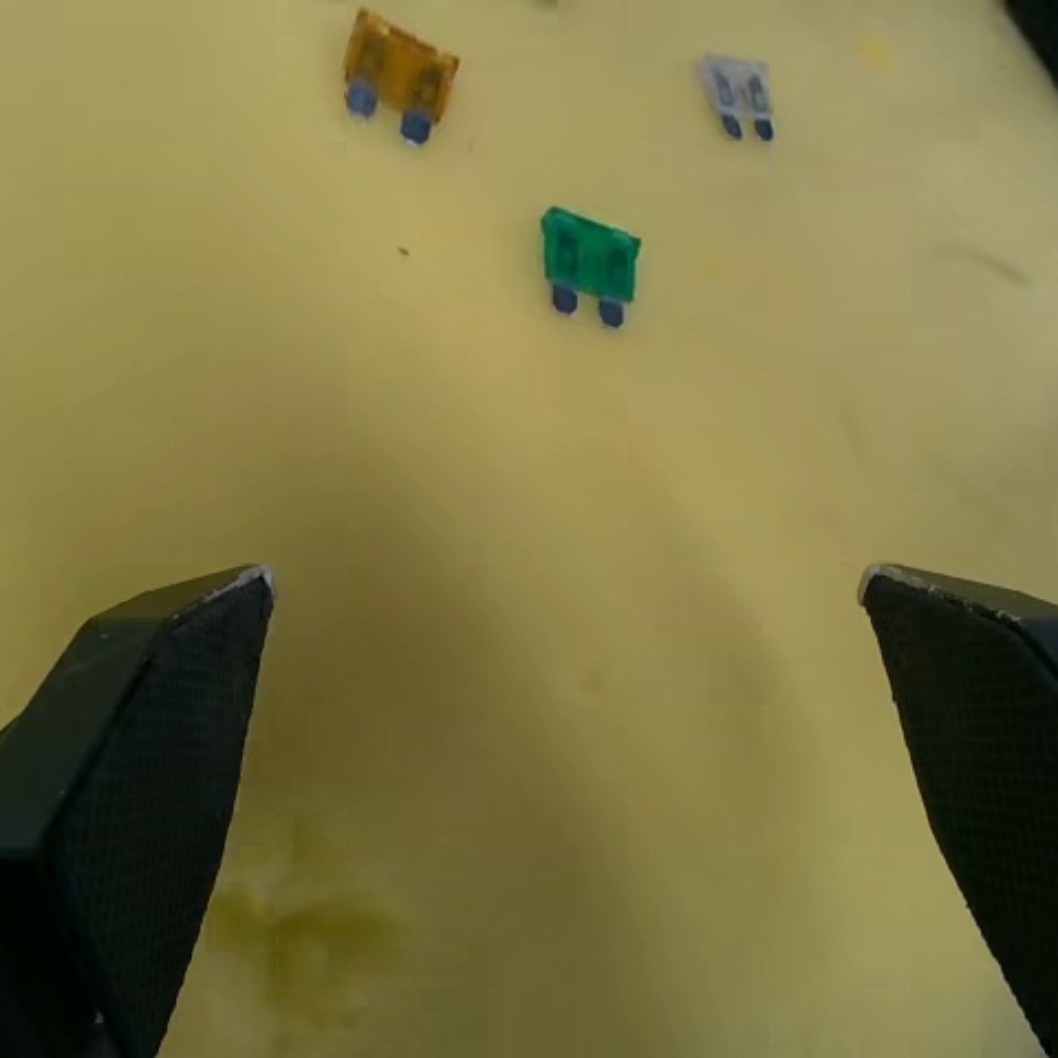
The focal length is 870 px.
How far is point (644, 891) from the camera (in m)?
0.120
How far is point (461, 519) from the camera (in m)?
0.132
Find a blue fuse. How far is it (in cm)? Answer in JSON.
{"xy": [735, 82], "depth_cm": 19.3}
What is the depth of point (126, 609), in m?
0.079
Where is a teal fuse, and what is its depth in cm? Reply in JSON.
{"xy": [591, 258], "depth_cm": 15.5}
